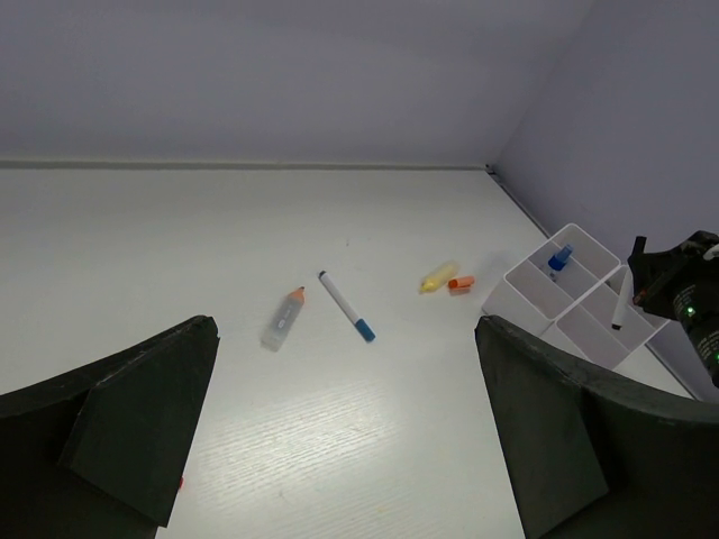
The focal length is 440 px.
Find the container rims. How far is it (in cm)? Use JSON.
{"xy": [528, 286], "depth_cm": 65.6}
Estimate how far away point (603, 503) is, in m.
0.07
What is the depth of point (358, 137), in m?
0.84
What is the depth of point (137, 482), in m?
0.10
